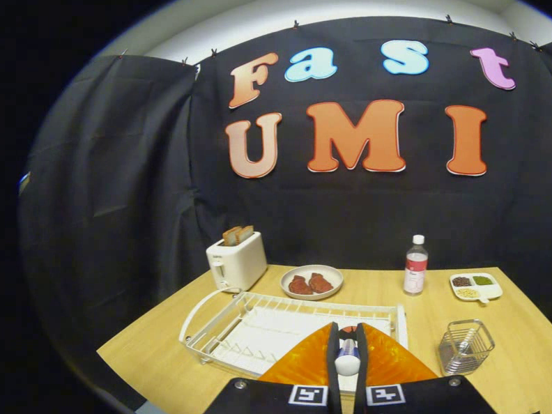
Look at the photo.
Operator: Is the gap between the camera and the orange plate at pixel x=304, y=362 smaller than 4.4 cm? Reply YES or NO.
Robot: NO
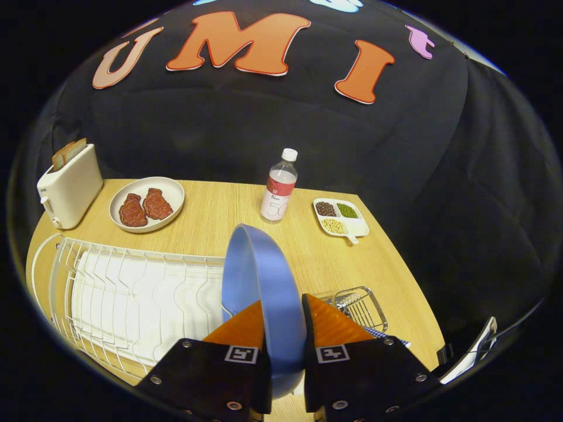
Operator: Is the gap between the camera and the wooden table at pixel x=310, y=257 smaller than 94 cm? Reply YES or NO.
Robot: YES
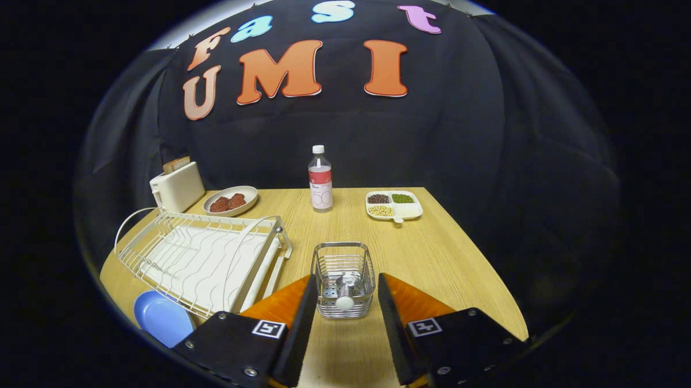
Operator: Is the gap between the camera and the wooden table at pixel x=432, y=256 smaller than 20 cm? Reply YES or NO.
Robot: NO
